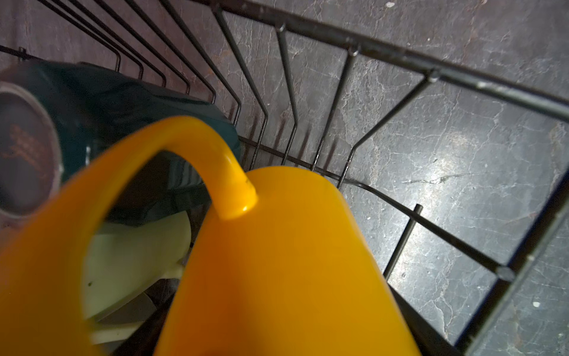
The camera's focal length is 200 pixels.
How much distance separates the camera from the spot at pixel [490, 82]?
about 58 mm
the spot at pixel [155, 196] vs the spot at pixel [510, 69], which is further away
the spot at pixel [510, 69]
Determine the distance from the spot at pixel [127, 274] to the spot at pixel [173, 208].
about 57 mm
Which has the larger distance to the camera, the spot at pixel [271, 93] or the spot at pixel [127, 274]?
the spot at pixel [271, 93]
